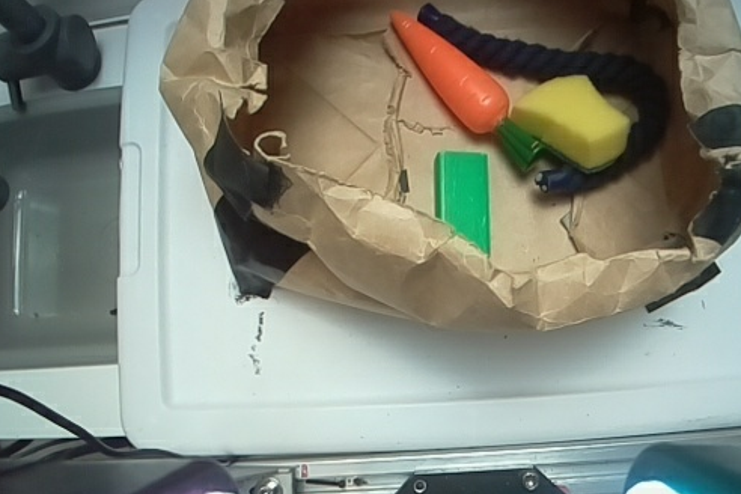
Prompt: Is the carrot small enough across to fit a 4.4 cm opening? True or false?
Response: True

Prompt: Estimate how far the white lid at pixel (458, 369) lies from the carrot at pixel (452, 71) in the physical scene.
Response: Roughly 17.2 cm

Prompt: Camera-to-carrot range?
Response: Roughly 28.2 cm

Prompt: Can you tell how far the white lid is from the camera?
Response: Roughly 29.0 cm

